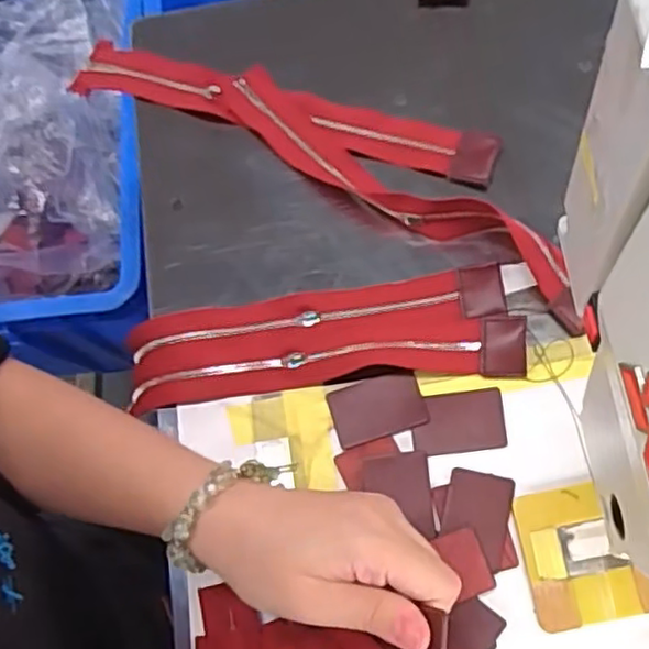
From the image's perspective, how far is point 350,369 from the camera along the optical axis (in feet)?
1.376

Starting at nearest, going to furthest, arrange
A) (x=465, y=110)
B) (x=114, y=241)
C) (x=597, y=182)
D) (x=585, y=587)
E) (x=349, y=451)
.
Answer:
(x=597, y=182) → (x=585, y=587) → (x=349, y=451) → (x=465, y=110) → (x=114, y=241)

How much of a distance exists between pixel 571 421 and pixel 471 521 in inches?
3.06

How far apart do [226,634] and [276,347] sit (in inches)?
6.34

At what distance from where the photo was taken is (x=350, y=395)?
417mm

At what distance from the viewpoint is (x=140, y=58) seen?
53.3cm

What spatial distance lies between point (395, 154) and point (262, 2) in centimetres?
15.0

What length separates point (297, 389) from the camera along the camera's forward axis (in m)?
0.427

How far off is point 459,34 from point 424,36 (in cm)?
2.4

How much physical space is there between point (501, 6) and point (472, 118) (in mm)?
88

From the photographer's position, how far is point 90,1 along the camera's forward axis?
903mm

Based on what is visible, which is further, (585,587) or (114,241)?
(114,241)

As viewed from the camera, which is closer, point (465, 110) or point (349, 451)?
point (349, 451)

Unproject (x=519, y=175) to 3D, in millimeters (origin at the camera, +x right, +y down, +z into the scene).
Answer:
(128, -95, 480)

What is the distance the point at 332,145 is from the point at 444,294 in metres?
0.126

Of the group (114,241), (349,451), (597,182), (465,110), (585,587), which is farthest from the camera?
(114,241)

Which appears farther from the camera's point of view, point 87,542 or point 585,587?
point 87,542

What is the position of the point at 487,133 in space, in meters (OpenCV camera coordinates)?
(0.103, -0.118, 0.467)

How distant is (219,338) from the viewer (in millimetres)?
443

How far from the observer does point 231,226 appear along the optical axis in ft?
1.572

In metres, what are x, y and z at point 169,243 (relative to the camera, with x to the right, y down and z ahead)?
(-0.094, -0.048, 0.481)

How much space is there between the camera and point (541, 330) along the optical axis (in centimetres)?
41.3

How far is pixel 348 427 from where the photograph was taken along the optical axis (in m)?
0.410
